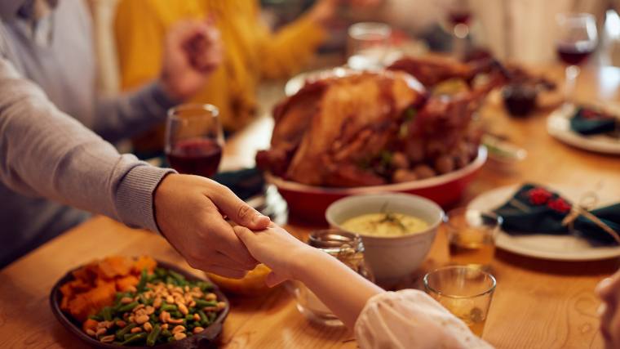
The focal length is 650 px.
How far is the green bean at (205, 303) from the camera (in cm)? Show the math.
Edges: (195, 302), (217, 304)
Physical size ≈ 3.4 cm
Size in the image = √((217 − 195)² + (304 − 302)²) = 22 px
Depth = focal length × physical size / size in the image = 650 × 3.4 / 22 = 100.5 cm
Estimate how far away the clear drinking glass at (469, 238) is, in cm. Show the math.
Edges: (472, 209), (472, 264)
Physical size ≈ 10.1 cm
Size in the image = 264 − 209 = 55 px
Depth = focal length × physical size / size in the image = 650 × 10.1 / 55 = 119.4 cm
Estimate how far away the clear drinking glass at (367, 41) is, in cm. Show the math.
Edges: (369, 21), (369, 67)
Physical size ≈ 15.6 cm
Size in the image = 67 − 21 = 46 px
Depth = focal length × physical size / size in the image = 650 × 15.6 / 46 = 220.4 cm
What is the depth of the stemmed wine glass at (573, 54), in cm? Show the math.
Edges: (575, 12), (575, 100)
Physical size ≈ 26.3 cm
Size in the image = 100 − 12 = 88 px
Depth = focal length × physical size / size in the image = 650 × 26.3 / 88 = 194.3 cm
